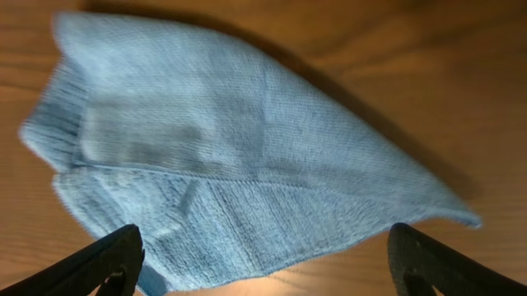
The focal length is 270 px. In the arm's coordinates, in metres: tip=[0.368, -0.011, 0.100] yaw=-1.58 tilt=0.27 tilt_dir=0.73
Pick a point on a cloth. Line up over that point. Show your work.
Cloth: at (200, 148)
Spot straight below the gripper: (285, 170)
Error right in the image ≈ -0.056 m
Error up in the image ≈ 0.013 m
Image right, in the arm's axes = (cos(yaw), sin(yaw)) = (cos(-1.58), sin(-1.58)) = (-0.009, -1.000)
Image up, in the arm's axes = (-sin(yaw), cos(yaw)) = (1.000, -0.009)
Move = error right · image right + error up · image up = -0.056 · (-0.009, -1.000) + 0.013 · (1.000, -0.009) = (0.014, 0.056) m
New position = tip + move = (0.368, -0.011) + (0.014, 0.056) = (0.382, 0.045) m
Length of the move = √(0.014² + 0.056²) = 0.058 m
Lined up before moving (within 0.02 m)? 0.058 ≥ 0.02, so no
